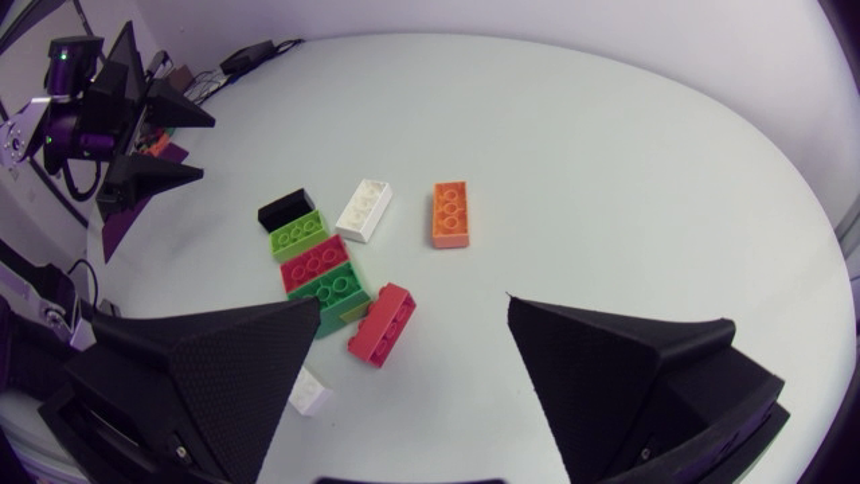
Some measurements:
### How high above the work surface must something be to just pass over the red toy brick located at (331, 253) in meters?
Approximately 0.041 m.

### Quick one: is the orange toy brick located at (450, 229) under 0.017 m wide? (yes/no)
No.

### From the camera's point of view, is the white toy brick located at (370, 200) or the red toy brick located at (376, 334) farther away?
The white toy brick.

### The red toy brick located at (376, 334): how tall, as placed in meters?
Approximately 0.031 m.

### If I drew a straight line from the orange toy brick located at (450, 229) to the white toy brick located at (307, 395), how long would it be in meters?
Approximately 0.186 m.

